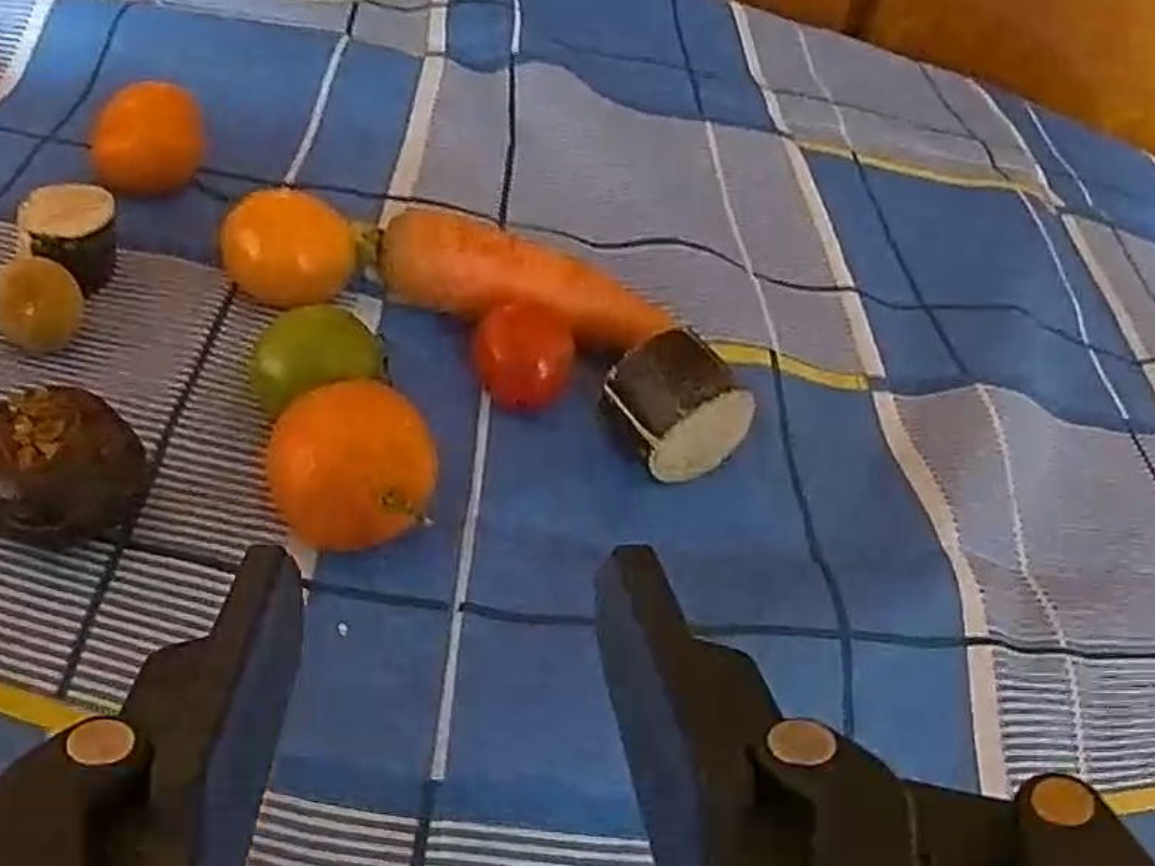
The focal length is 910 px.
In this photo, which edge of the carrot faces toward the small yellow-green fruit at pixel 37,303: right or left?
left
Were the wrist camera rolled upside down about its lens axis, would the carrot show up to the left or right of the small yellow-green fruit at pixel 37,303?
left
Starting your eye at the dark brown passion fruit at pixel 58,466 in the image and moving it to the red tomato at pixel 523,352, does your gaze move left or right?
right
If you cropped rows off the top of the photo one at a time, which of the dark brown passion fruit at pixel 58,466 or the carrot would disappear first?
the carrot
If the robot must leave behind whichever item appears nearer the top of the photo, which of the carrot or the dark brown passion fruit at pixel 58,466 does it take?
the dark brown passion fruit
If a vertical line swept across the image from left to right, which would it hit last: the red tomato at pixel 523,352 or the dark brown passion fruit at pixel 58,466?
the red tomato
